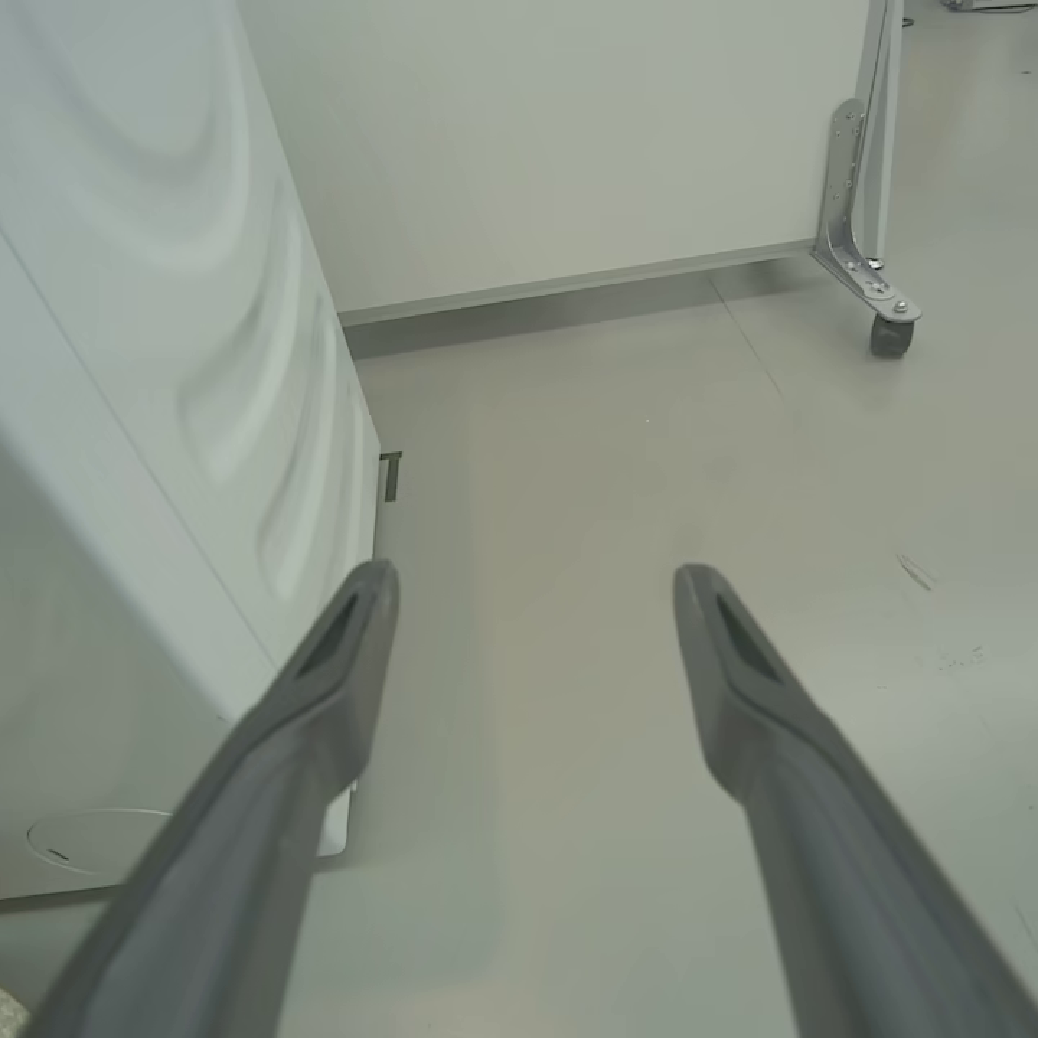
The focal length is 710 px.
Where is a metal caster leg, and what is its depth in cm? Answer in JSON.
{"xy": [836, 250], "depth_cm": 88.6}
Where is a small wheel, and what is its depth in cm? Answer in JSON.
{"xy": [888, 333], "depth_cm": 79.0}
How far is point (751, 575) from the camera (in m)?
0.612
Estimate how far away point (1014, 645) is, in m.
0.526
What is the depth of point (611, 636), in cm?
59.2
